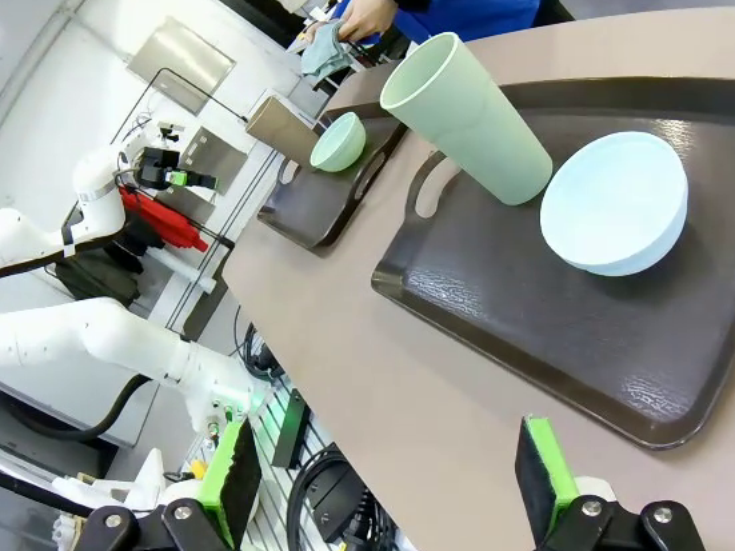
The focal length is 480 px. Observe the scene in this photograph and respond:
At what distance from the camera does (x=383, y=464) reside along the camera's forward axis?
41.9 centimetres

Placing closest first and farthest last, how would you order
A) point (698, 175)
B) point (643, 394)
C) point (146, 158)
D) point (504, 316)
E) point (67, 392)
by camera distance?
point (643, 394) < point (698, 175) < point (504, 316) < point (146, 158) < point (67, 392)

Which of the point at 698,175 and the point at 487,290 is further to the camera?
the point at 487,290

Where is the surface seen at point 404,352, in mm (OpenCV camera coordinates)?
(37, 77, 477)

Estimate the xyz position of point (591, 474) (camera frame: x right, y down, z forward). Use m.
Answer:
(0.145, 0.128, 0.272)

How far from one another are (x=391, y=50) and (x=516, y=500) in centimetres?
319.6

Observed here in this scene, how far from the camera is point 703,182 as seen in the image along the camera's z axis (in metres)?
0.298

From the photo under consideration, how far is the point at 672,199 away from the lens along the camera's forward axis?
0.257 metres

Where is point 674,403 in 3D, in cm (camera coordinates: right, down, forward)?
(18.7, 7.7, 24.7)

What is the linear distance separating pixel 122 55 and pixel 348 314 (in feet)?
13.869

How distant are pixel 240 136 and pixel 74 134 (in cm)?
156.8

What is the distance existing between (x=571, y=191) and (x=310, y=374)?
0.392m

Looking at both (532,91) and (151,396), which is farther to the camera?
(151,396)

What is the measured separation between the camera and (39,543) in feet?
9.370

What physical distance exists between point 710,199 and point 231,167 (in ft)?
14.558

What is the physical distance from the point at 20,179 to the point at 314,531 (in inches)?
171.68

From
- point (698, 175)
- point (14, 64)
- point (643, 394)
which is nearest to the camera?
point (643, 394)

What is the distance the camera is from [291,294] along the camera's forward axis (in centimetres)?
75.9

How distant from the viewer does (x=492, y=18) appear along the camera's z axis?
2.715 feet

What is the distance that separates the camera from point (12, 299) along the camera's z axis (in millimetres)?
3738

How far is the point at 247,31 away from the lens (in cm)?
403.9

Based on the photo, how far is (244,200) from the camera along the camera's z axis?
4.497 metres

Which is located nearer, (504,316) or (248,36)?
(504,316)
